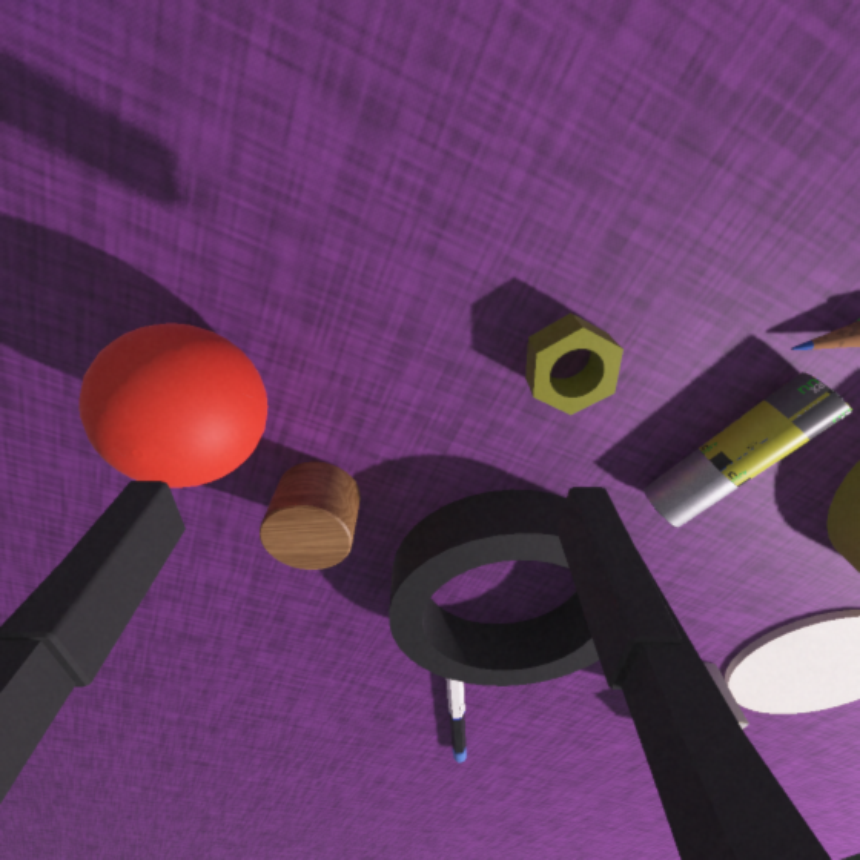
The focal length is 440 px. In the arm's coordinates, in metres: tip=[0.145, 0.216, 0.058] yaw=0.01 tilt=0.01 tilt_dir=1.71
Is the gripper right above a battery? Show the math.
Battery: pixel (747, 447)
Where the gripper would land: (393, 367)
Offset right in the picture ~ 0.120 m
Offset up in the picture ~ -0.020 m
Picture right, in the arm's axes = (cos(yaw), sin(yaw)) = (cos(0.01), sin(0.01)) = (1.000, 0.010)
Picture up, in the arm's axes = (-sin(yaw), cos(yaw)) = (-0.010, 1.000)
Move = offset right * picture right + offset up * picture up = 0.120 * (1.000, 0.010) + (-0.020) * (-0.010, 1.000) = (0.120, -0.019) m
Goal = tip + move = (0.145, 0.216) + (0.120, -0.019) = (0.265, 0.197) m
Length of the move = sqrt(0.120**2 + (-0.019)**2) = 0.121 m
Lined up (within 0.02 m)? 0.121 >= 0.02, so no
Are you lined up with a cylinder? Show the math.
Cylinder: pixel (310, 516)
Where the gripper would land: (393, 367)
Offset right in the picture ~ -0.027 m
Offset up in the picture ~ -0.045 m
Picture right, in the arm's axes = (cos(yaw), sin(yaw)) = (cos(0.01), sin(0.01)) = (1.000, 0.010)
Picture up, in the arm's axes = (-sin(yaw), cos(yaw)) = (-0.010, 1.000)
Move = offset right * picture right + offset up * picture up = -0.027 * (1.000, 0.010) + (-0.045) * (-0.010, 1.000) = (-0.027, -0.045) m
Goal = tip + move = (0.145, 0.216) + (-0.027, -0.045) = (0.118, 0.171) m
Length of the move = sqrt((-0.027)**2 + (-0.045)**2) = 0.052 m
Lined up (within 0.02 m)? 0.052 >= 0.02, so no
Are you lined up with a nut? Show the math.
Nut: pixel (582, 383)
Where the gripper would land: (393, 367)
Offset right in the picture ~ 0.062 m
Offset up in the picture ~ -0.002 m
Picture right, in the arm's axes = (cos(yaw), sin(yaw)) = (cos(0.01), sin(0.01)) = (1.000, 0.010)
Picture up, in the arm's axes = (-sin(yaw), cos(yaw)) = (-0.010, 1.000)
Move = offset right * picture right + offset up * picture up = 0.062 * (1.000, 0.010) + (-0.002) * (-0.010, 1.000) = (0.062, -0.001) m
Goal = tip + move = (0.145, 0.216) + (0.062, -0.001) = (0.207, 0.215) m
Length of the move = sqrt(0.062**2 + (-0.001)**2) = 0.062 m
Lined up (within 0.02 m)? 0.062 >= 0.02, so no
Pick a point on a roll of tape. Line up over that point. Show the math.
Roll of tape: pixel (470, 545)
Where the gripper would land: (393, 367)
Offset right in the picture ~ 0.028 m
Offset up in the picture ~ -0.059 m
Picture right, in the arm's axes = (cos(yaw), sin(yaw)) = (cos(0.01), sin(0.01)) = (1.000, 0.010)
Picture up, in the arm's axes = (-sin(yaw), cos(yaw)) = (-0.010, 1.000)
Move = offset right * picture right + offset up * picture up = 0.028 * (1.000, 0.010) + (-0.059) * (-0.010, 1.000) = (0.029, -0.059) m
Goal = tip + move = (0.145, 0.216) + (0.029, -0.059) = (0.174, 0.157) m
Length of the move = sqrt(0.029**2 + (-0.059)**2) = 0.066 m
Lined up already (within 0.02 m)? 0.066 >= 0.02, so no
